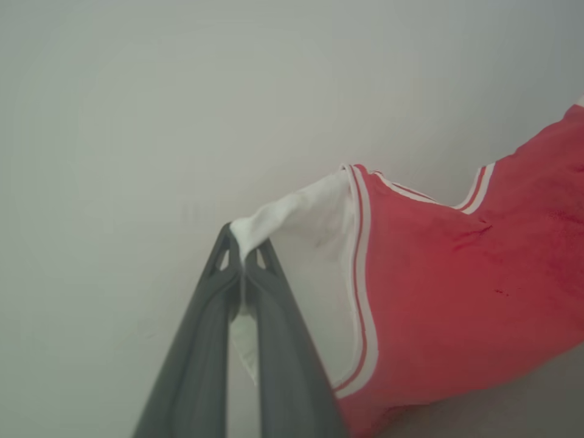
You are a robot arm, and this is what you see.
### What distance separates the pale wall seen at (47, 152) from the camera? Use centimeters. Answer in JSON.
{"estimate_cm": 22.1}

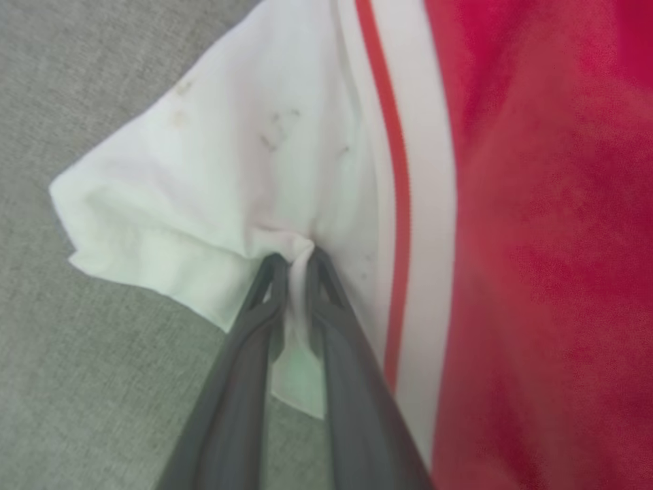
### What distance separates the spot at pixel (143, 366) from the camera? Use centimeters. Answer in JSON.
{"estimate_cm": 8.7}

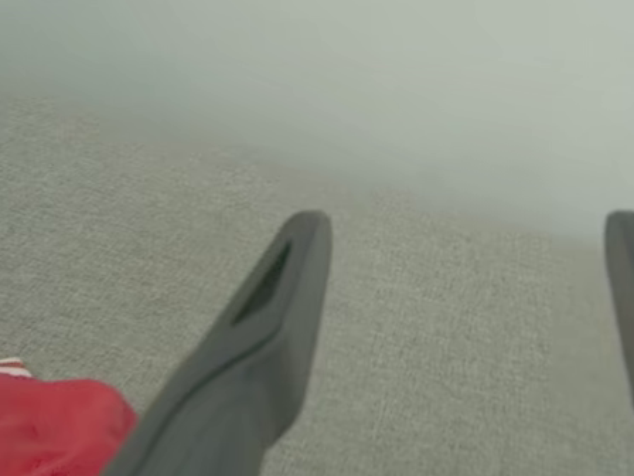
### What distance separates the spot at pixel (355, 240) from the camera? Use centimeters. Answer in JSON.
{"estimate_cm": 33.9}

